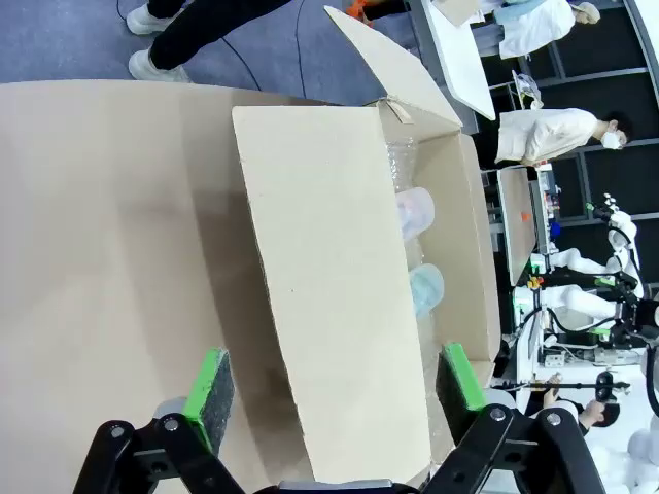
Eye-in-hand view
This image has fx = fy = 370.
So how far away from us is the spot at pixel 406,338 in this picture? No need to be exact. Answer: ~0.30 m
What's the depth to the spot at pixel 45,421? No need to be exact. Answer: ~0.16 m
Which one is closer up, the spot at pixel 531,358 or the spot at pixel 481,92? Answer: the spot at pixel 481,92
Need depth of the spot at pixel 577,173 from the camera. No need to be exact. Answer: ~3.70 m
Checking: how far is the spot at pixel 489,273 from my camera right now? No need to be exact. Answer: ~0.54 m
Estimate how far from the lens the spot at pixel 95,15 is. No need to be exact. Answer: ~0.91 m
